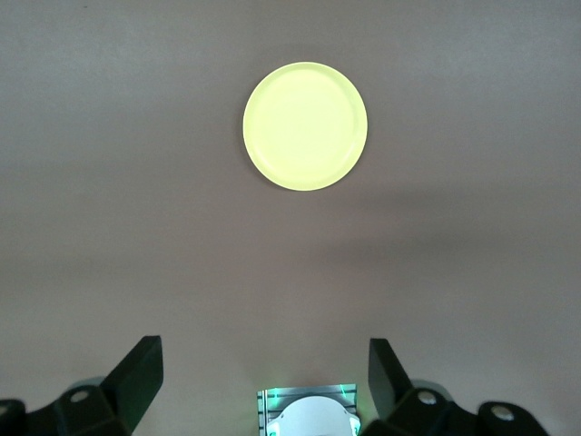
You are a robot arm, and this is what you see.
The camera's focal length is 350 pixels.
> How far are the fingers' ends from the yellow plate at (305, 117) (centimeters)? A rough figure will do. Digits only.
42
